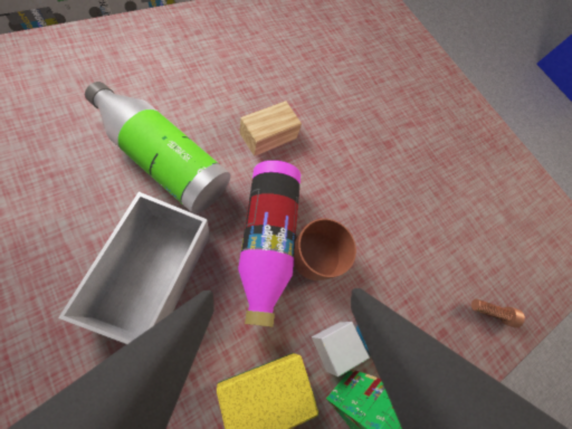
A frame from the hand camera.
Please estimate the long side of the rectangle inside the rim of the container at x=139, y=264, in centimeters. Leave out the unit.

12

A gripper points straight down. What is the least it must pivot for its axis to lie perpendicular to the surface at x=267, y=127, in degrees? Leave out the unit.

0

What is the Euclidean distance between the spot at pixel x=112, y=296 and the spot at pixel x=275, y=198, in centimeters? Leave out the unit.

21

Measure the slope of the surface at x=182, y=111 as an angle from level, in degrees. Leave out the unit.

0

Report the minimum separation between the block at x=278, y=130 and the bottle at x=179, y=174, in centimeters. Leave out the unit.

6

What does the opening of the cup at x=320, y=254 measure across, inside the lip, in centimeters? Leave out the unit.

7

